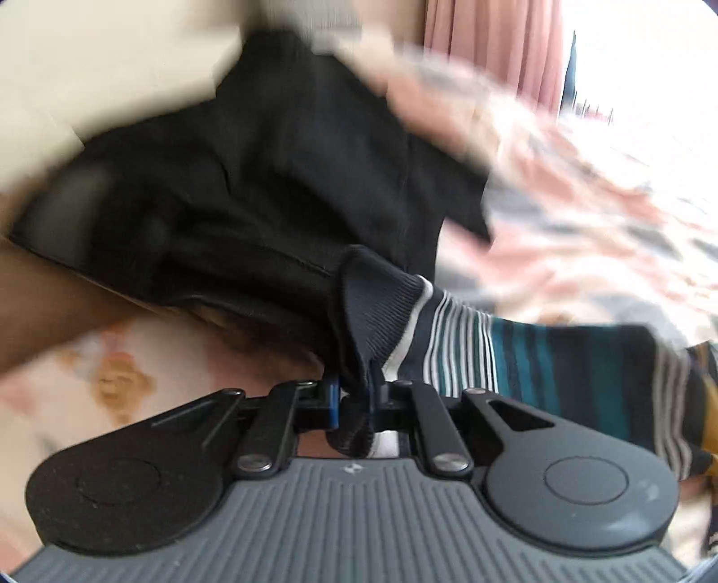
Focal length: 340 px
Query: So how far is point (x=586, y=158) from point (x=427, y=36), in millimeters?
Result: ~1207 mm
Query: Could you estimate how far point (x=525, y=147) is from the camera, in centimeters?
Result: ~50.3 cm
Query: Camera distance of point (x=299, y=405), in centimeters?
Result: ~9.3 cm
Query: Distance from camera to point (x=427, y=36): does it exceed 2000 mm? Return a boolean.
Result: false
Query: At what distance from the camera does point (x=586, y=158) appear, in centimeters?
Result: ~60.9 cm
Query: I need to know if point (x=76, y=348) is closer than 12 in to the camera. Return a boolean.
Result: true
